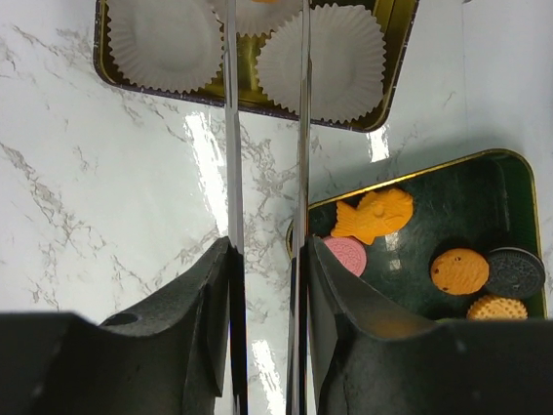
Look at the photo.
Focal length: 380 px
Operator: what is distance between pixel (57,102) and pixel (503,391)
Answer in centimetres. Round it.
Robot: 31
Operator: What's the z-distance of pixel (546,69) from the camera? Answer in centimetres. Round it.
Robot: 26
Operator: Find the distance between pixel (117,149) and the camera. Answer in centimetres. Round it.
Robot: 28
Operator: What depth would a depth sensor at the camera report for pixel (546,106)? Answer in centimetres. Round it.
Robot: 27
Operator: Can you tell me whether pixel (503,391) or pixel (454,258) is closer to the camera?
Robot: pixel (503,391)
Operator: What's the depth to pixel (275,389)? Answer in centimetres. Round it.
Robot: 37
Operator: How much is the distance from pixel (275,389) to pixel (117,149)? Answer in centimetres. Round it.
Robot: 26
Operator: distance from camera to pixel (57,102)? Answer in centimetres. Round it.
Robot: 27
